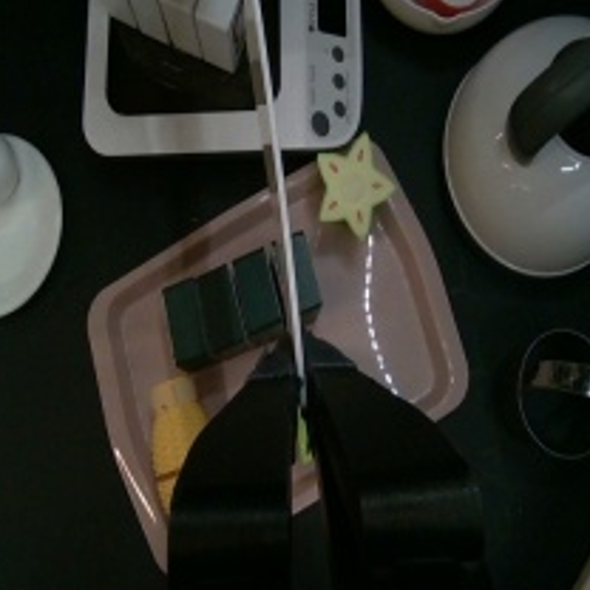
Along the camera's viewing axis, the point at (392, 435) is 84 millimeters out.
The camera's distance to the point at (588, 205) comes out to 250 millimeters.
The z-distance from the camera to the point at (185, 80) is 278 millimeters.
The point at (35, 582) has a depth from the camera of 268 millimeters.
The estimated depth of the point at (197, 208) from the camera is 305 millimeters.
